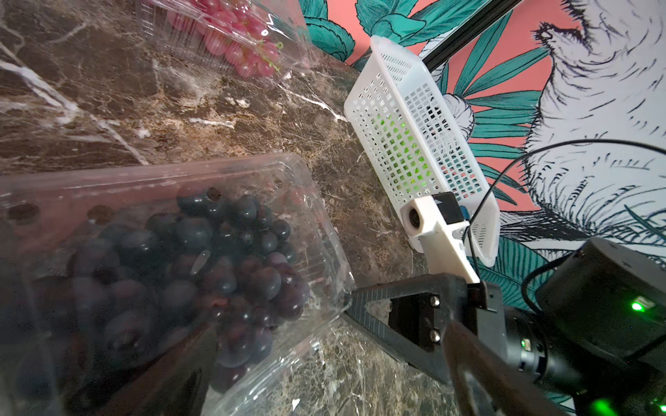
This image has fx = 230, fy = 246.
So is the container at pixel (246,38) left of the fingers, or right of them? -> left
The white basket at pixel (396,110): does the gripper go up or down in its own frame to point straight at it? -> up
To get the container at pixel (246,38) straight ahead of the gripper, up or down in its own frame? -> up
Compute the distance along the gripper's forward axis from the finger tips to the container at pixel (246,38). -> 0.203 meters
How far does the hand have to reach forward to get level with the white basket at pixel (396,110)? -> 0.274 meters
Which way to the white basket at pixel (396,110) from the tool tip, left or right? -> right
